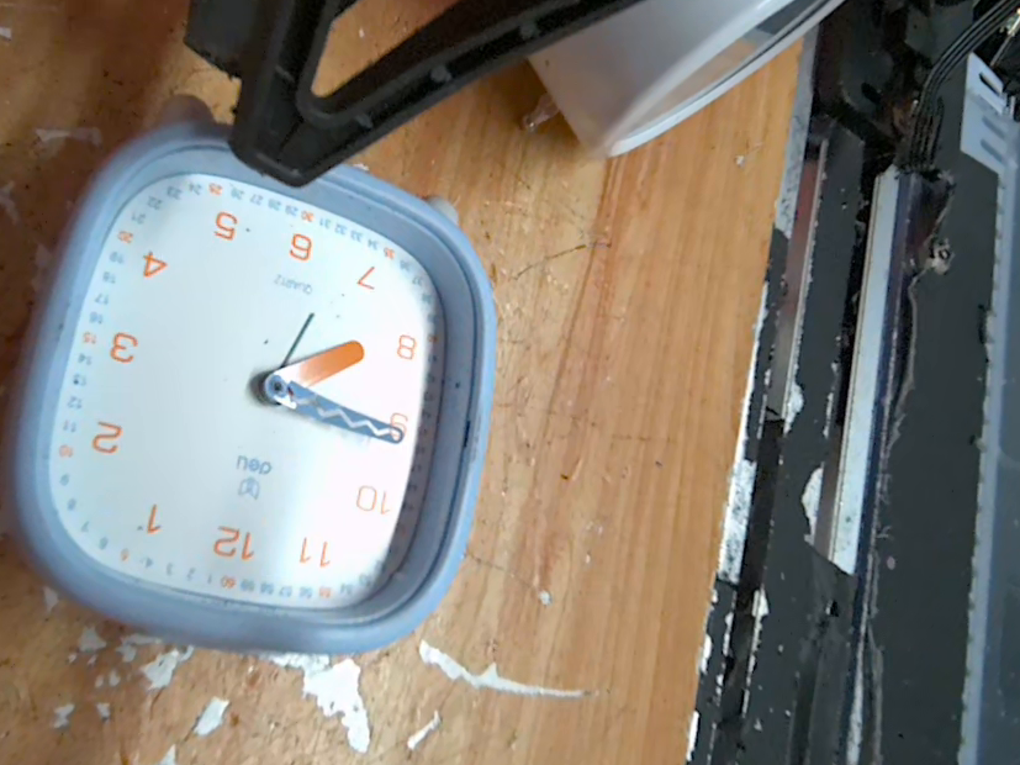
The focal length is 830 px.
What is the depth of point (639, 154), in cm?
25.8
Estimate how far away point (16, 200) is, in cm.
17.7
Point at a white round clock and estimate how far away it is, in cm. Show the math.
Location: (244, 450)
Edges: (33, 327), (479, 476)
Size in pixels = √((479 − 33)² + (476 − 327)²) = 470 px
Real size ≈ 9.1 cm
Depth = focal length × real size ÷ size in pixels = 830 × 9.1 ÷ 470 = 16.1 cm
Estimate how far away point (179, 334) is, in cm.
15.9
